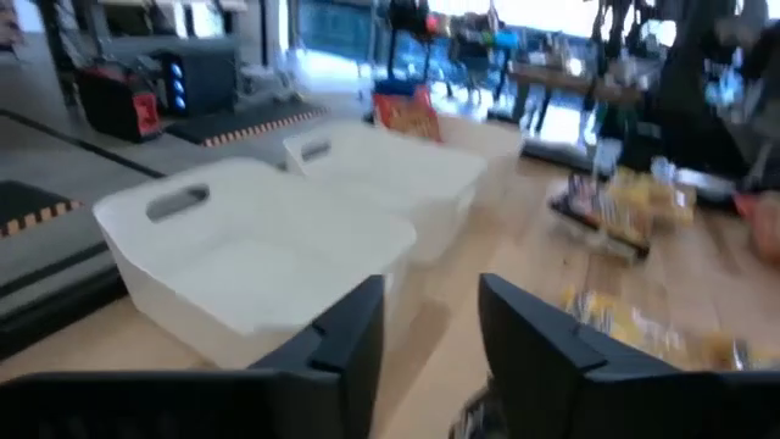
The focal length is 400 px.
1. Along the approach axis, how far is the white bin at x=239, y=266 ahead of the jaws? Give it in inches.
8.4 in.
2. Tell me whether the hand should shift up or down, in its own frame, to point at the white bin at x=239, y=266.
Down.
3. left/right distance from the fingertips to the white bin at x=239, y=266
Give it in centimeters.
Left by 14.5 cm.
